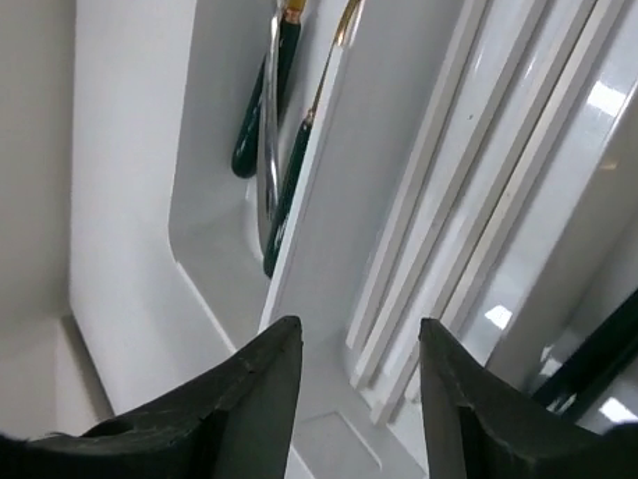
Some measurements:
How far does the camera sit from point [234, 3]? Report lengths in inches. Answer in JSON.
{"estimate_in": 9.2}

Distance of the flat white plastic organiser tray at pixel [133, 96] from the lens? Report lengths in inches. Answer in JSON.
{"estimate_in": 17.1}

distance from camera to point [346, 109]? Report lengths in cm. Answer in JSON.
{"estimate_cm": 16.1}

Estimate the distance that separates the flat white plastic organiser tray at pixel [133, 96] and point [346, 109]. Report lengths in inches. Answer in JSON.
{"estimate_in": 12.5}

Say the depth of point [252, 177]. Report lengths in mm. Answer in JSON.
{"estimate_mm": 282}

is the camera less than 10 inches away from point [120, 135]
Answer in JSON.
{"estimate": false}

